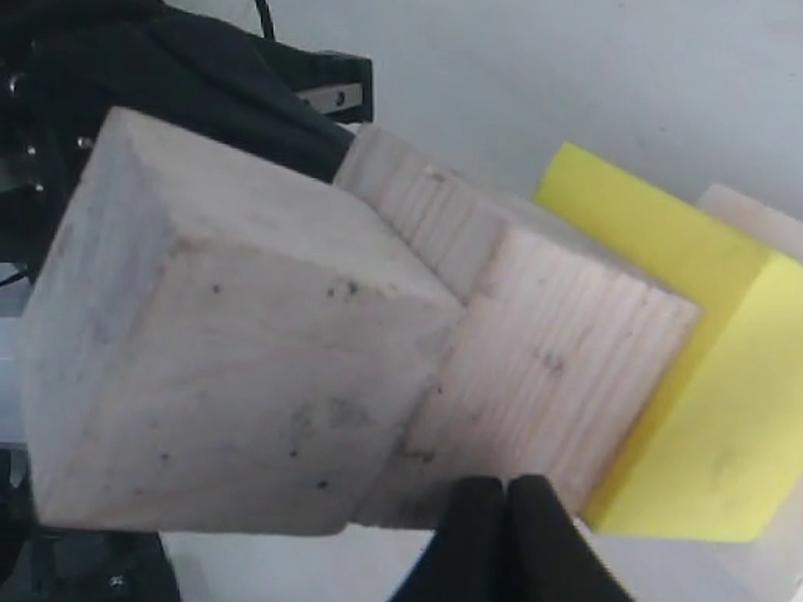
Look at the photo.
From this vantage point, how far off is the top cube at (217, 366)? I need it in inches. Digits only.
3.4
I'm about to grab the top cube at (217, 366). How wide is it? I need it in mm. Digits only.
53
